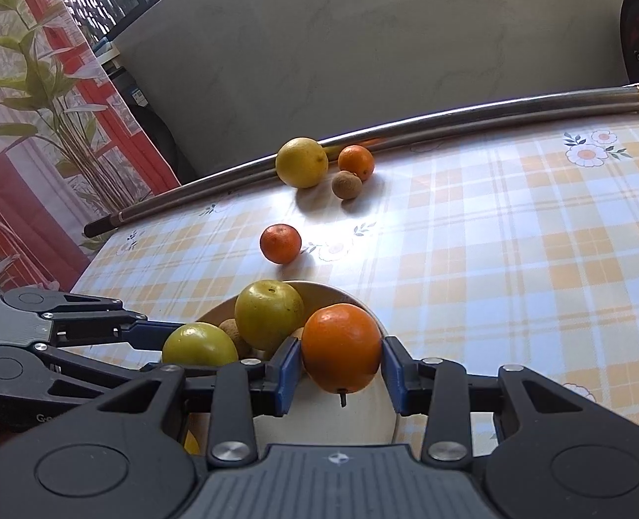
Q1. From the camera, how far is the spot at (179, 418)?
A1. around 7.8 centimetres

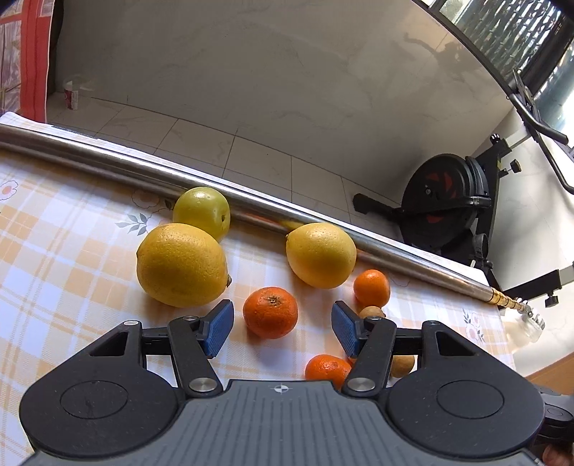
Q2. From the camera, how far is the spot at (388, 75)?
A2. around 93.9 centimetres

